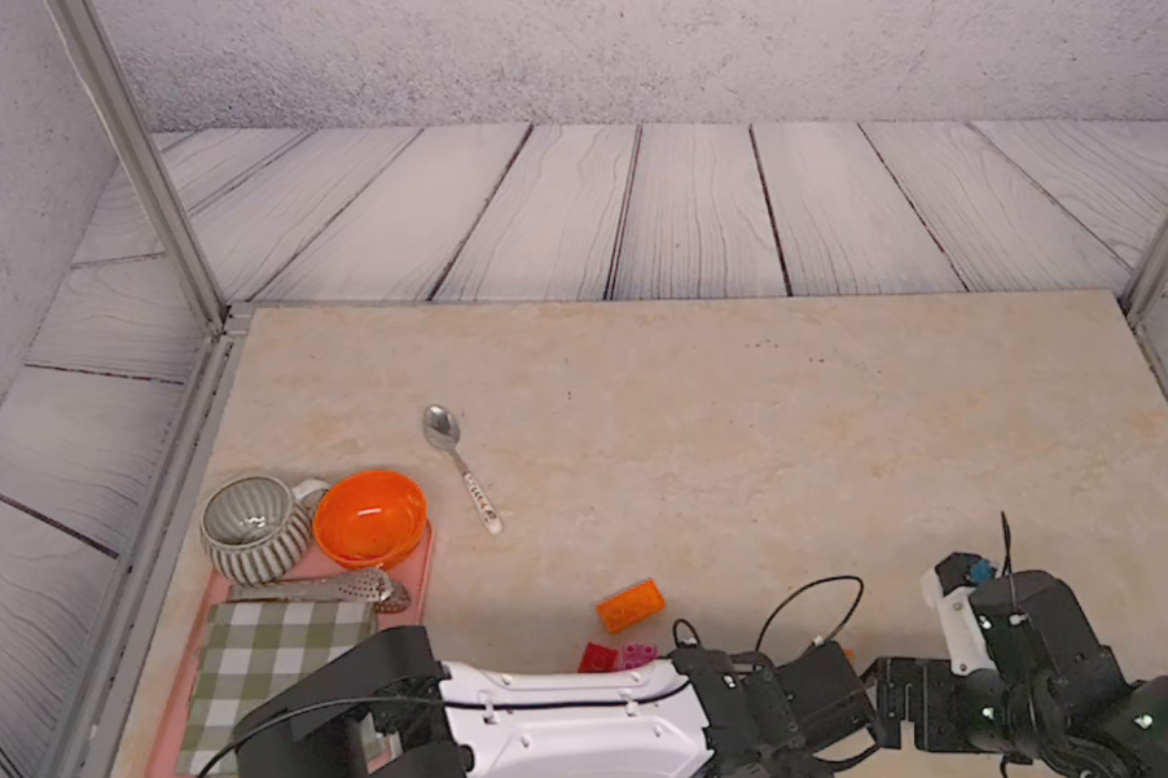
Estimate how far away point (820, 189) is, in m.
1.148
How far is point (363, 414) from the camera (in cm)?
113.2
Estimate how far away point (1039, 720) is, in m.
0.625
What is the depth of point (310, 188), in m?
1.146
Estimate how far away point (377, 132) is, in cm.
109.0
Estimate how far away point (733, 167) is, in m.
1.125
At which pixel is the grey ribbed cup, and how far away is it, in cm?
(257, 527), 101.5 cm
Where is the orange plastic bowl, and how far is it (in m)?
(368, 519), 0.999 m
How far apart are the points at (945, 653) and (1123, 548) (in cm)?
39.0
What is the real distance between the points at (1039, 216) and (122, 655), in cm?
112.1
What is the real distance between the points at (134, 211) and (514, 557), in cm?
59.1
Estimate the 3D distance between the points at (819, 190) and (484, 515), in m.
0.538
